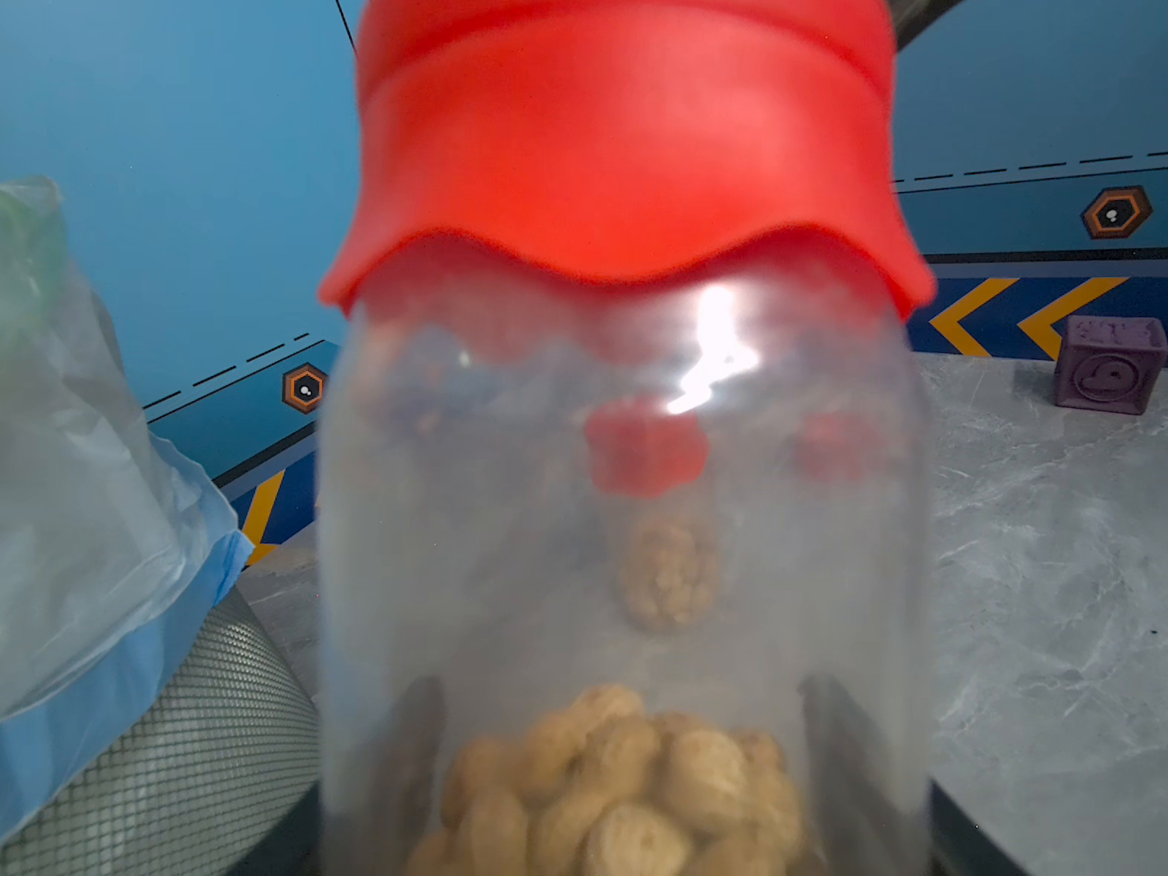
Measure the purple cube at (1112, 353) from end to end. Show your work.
Physical size ≈ 7.1 cm
Endpoints: (1106, 410), (1116, 317)
Size in pixels = √((1116 - 1106)² + (410 - 317)²) = 94 px
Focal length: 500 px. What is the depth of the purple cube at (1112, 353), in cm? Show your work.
Distance from the camera = focal length × physical size / size in pixels = 500 × 7.1 / 94 = 37.8 cm
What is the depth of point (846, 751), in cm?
8.1
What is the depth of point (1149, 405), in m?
0.40
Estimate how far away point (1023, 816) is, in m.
0.21
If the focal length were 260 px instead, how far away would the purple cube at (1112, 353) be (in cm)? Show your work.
Distance from the camera = focal length × physical size / size in pixels = 260 × 7.1 / 94 = 19.6 cm
